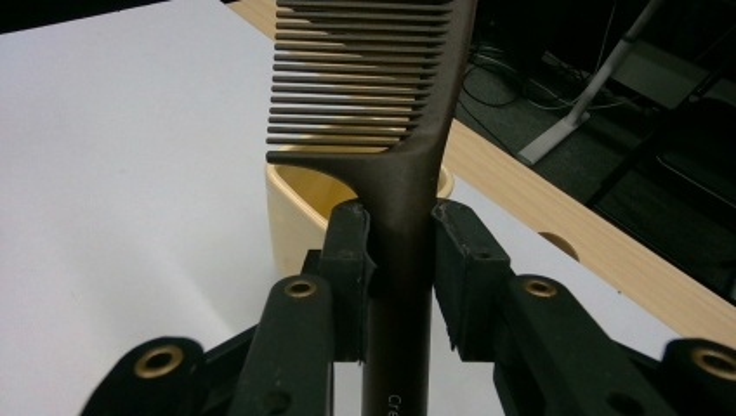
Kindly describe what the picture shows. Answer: The picture shows a dark comb held upright between two black gripper jaws, with a cream-coloured container behind it on a white surface.
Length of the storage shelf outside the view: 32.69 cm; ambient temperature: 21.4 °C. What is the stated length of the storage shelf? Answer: 32.69 cm
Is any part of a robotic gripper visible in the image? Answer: Yes, parts of a robotic gripper are visible.
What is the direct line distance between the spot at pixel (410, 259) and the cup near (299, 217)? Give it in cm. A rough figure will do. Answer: 11 cm.
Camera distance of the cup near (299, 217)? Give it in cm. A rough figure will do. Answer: 18 cm.
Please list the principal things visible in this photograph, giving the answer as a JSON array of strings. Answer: ["comb", "cream-coloured container", "black gripper jaws", "white surface", "wooden table edge", "cables"]
